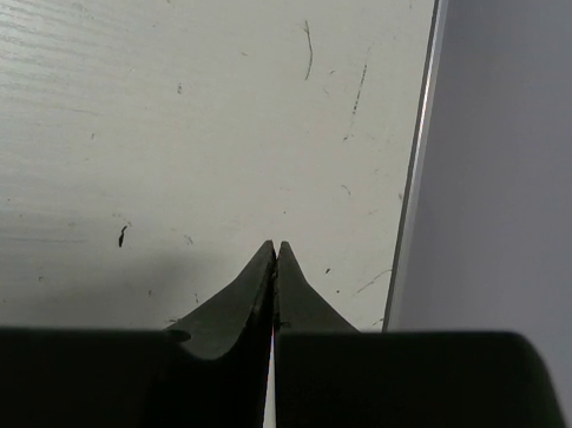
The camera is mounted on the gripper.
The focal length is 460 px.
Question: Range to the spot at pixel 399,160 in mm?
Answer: around 290 millimetres

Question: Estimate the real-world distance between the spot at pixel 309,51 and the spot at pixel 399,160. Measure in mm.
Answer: around 96 millimetres

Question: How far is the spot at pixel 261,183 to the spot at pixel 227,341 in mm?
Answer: around 157 millimetres

